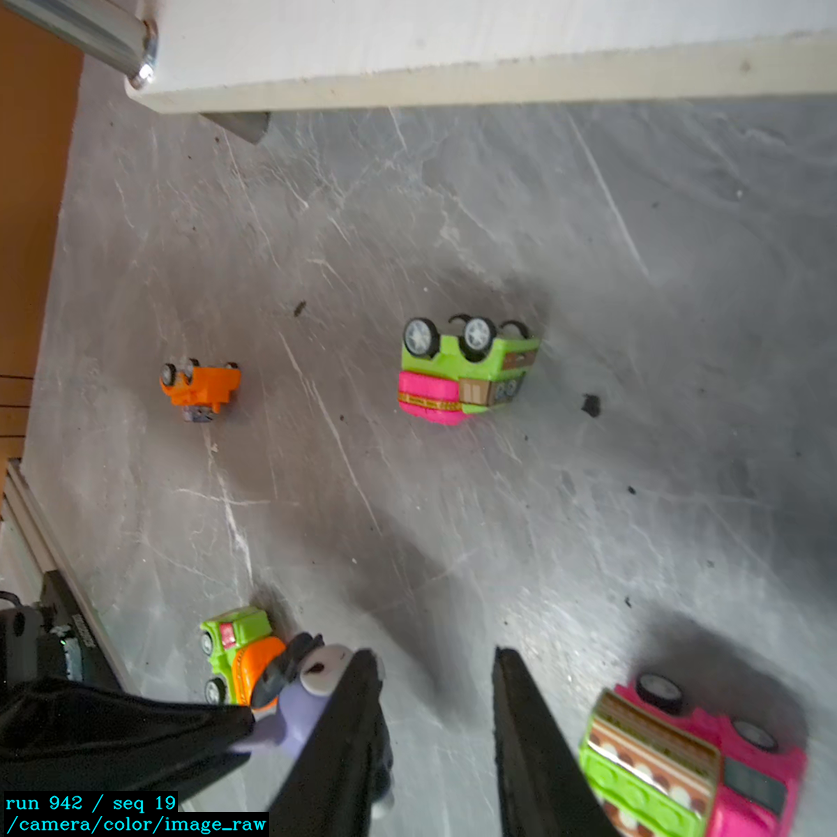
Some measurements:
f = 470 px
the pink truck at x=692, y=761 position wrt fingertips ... 6.2 cm to the right; 3.3 cm down; 0.1 cm forward
